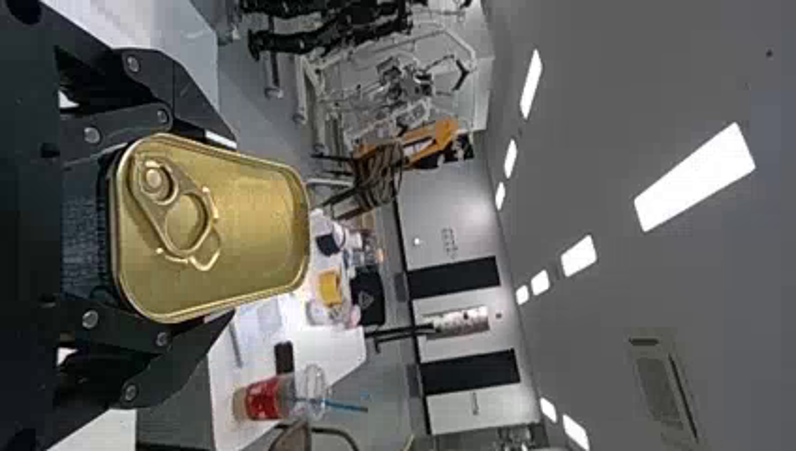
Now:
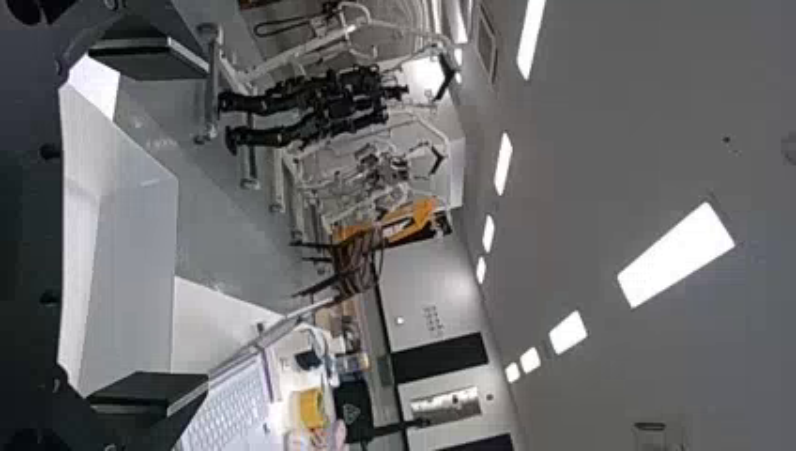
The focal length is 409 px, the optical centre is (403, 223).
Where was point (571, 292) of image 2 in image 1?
[586, 218]
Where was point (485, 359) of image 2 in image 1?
[497, 282]
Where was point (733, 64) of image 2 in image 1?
out of view
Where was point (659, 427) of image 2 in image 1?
[653, 342]
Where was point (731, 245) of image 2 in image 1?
[751, 168]
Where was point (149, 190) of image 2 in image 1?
[192, 42]
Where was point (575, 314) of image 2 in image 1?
[587, 239]
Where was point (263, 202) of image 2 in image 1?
[287, 112]
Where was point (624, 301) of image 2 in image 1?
[637, 226]
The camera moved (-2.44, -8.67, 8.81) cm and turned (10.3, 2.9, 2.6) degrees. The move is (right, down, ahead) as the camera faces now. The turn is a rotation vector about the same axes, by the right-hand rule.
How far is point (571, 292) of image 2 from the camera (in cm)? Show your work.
Match in image 1: (586, 218)
Lens distortion: small
With the camera's turn undone = (586, 218) rotated by (-10.3, -2.9, -2.6) degrees = (565, 284)
Disparity in y = 284 - 292 = -8 px, too small to triangulate
Estimated depth ≈ 436.5 cm
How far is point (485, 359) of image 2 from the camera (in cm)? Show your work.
Match in image 1: (497, 282)
Lens distortion: small
With the camera's turn undone = (497, 282) rotated by (-10.3, -2.9, -2.6) degrees = (483, 355)
Disparity in y = 355 - 359 = -4 px, too small to triangulate
Estimated depth ≈ 725.5 cm
